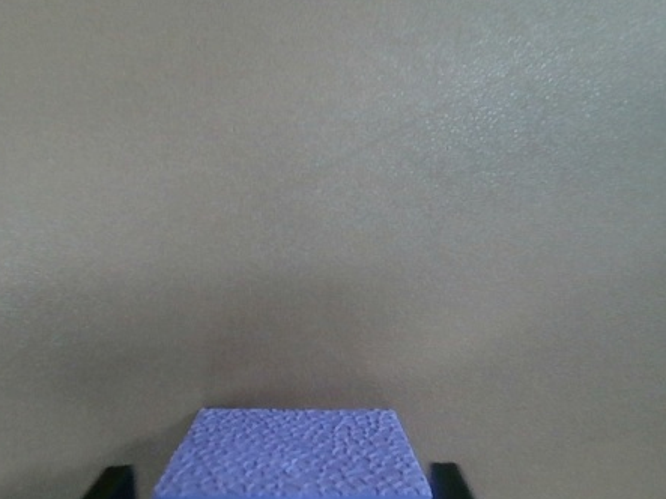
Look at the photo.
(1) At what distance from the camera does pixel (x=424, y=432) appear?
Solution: 18 centimetres
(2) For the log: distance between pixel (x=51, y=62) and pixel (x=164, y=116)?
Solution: 4 centimetres
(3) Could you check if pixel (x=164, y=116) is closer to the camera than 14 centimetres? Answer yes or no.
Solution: no
